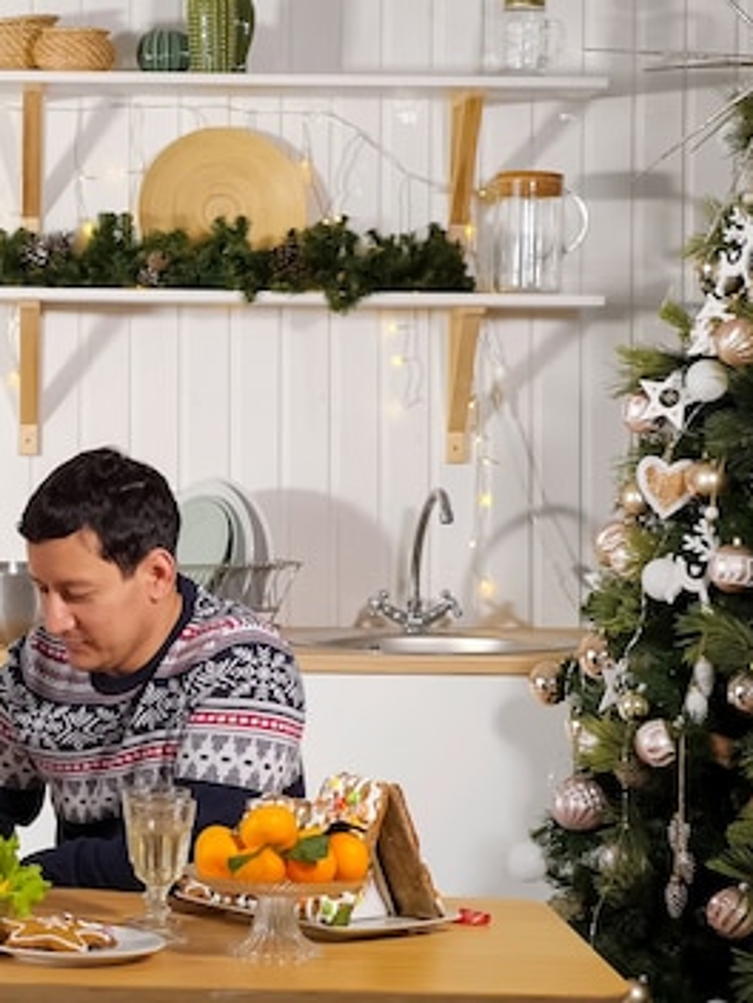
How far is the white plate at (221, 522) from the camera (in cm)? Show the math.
Edge pixels: (180, 535), (270, 535)
Real span ≈ 16.4 cm
Span in the image = 270 − 180 = 90 px
Focal length ≈ 2610 px
Depth = focal length × real span / span in the image = 2610 × 16.4 / 90 = 475.6 cm
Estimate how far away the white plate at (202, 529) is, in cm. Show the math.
Edge pixels: (206, 494), (206, 565)
Real span ≈ 12.8 cm
Span in the image = 565 − 494 = 71 px
Depth = focal length × real span / span in the image = 2610 × 12.8 / 71 = 470.5 cm
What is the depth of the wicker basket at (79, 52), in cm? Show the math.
Edge pixels: (31, 52), (116, 52)
Real span ≈ 15.4 cm
Span in the image = 116 − 31 = 85 px
Depth = focal length × real span / span in the image = 2610 × 15.4 / 85 = 472.9 cm
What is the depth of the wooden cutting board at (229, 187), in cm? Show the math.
Edge pixels: (140, 182), (320, 201)
Real span ≈ 34.1 cm
Span in the image = √((320 − 140)² + (201 − 182)²) = 181 px
Depth = focal length × real span / span in the image = 2610 × 34.1 / 181 = 491.7 cm
